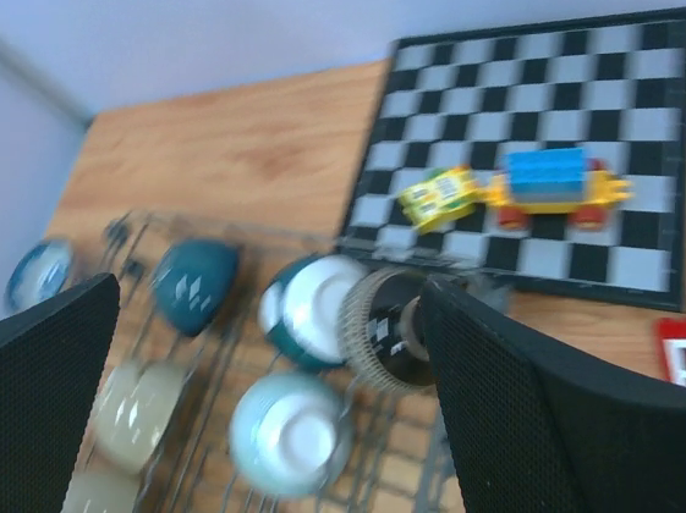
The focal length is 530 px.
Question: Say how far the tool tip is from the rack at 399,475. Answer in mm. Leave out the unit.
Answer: 390

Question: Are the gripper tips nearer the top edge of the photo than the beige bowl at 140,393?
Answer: yes

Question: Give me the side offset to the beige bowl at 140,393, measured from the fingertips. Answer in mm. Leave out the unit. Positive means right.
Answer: -142

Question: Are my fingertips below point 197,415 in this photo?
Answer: no

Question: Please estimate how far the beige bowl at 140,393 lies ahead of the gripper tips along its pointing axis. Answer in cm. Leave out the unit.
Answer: 12.1

